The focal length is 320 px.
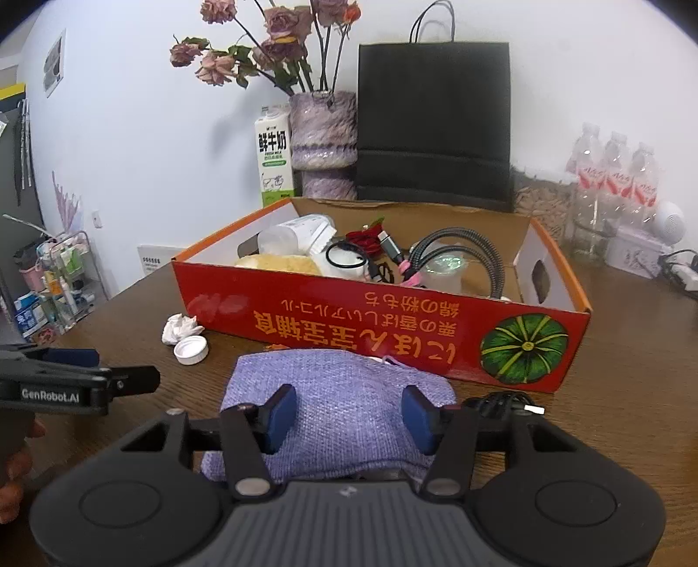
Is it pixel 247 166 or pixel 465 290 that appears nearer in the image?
pixel 465 290

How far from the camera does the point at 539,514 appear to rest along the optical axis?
43 millimetres

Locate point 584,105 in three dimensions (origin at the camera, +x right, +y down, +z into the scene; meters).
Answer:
(0.426, -0.381, 0.376)

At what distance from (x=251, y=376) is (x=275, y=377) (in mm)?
16

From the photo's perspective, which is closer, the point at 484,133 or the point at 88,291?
the point at 484,133

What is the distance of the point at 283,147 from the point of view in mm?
573

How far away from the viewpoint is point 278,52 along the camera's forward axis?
0.376 meters

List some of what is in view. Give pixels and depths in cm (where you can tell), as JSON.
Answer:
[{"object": "red cardboard box", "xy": [332, 314], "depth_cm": 22.3}, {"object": "white bottle cap", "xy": [191, 350], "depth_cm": 25.1}, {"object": "purple fabric pouch", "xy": [340, 406]}, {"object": "crumpled white tissue", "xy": [179, 327], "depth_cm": 26.6}, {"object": "black cable", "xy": [502, 401]}]

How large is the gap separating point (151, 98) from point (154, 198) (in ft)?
1.177

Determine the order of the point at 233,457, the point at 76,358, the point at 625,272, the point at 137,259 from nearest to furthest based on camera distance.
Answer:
the point at 233,457 < the point at 76,358 < the point at 625,272 < the point at 137,259

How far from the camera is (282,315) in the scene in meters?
0.240

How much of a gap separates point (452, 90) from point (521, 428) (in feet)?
1.652

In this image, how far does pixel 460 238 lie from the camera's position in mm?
278

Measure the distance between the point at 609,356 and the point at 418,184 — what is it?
39.0 centimetres

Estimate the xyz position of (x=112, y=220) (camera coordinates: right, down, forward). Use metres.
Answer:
(-1.046, -0.416, 1.107)

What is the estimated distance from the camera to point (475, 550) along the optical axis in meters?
0.038

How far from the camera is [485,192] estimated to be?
453 mm

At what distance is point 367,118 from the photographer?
471 mm
